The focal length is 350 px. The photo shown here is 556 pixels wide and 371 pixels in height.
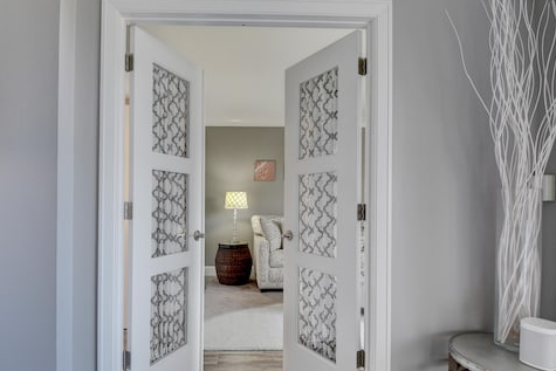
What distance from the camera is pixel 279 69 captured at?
11.2 feet

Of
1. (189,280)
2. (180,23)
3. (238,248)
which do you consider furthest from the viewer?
(238,248)

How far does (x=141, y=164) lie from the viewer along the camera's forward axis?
5.60ft

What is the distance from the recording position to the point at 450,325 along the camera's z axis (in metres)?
1.75

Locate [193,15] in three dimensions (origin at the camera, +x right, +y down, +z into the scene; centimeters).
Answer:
(-41, -80, 169)

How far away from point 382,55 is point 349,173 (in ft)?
1.88

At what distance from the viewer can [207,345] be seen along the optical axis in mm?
2626

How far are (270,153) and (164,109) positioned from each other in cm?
372

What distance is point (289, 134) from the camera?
2.29 m

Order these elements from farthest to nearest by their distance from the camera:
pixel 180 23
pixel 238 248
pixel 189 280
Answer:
pixel 238 248 → pixel 189 280 → pixel 180 23

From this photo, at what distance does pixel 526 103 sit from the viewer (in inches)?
62.1

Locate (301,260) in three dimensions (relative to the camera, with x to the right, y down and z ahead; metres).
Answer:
(0.14, 0.46, 2.15)

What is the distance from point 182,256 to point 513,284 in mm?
1617

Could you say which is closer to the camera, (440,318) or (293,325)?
(440,318)

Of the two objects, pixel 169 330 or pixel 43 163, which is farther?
pixel 169 330

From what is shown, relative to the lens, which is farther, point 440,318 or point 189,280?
point 189,280

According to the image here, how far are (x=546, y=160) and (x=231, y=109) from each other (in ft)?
12.5

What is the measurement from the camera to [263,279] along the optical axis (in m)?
4.33

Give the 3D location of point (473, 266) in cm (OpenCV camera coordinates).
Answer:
(93, 40, 178)

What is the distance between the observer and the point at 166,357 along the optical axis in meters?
1.90

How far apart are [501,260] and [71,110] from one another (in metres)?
1.99

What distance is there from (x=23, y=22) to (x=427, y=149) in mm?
1908

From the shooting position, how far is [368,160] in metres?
1.76
